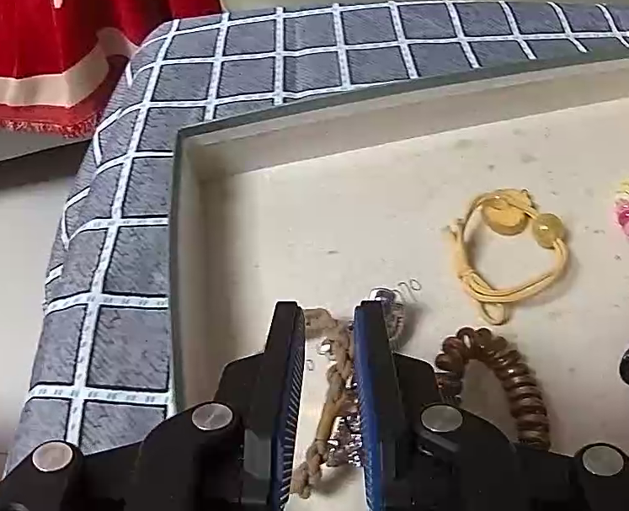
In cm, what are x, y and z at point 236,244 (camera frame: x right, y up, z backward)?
(-3.4, 0.4, -22.3)

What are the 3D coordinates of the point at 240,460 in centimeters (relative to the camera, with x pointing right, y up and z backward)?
(-1.2, -3.4, -8.1)

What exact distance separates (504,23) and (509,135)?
4.65 inches

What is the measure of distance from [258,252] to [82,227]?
0.308 feet

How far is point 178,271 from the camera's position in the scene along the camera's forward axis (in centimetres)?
18.5

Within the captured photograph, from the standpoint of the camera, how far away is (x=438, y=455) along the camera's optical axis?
7.8cm

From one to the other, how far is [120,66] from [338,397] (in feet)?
2.334

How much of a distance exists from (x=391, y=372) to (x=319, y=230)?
0.432ft

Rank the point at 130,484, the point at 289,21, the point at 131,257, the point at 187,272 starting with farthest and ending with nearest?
the point at 289,21, the point at 131,257, the point at 187,272, the point at 130,484

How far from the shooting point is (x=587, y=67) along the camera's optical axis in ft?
0.750

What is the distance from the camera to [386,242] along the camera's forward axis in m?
0.214

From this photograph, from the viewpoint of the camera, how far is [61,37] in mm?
634

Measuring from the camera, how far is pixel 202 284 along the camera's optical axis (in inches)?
8.11

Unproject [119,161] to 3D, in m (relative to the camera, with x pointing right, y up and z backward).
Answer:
(-0.104, 0.048, -0.259)

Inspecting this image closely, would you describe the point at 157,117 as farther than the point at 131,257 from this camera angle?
Yes

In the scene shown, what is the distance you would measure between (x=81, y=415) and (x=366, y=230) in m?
0.140

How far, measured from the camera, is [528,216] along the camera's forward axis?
0.209m

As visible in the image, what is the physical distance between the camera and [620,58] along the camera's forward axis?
227 mm

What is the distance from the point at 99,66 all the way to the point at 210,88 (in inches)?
20.27

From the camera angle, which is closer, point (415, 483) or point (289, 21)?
point (415, 483)

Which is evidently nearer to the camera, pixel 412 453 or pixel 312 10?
pixel 412 453

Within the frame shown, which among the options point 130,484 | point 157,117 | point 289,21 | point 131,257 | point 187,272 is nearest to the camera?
point 130,484

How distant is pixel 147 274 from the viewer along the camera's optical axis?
0.729ft
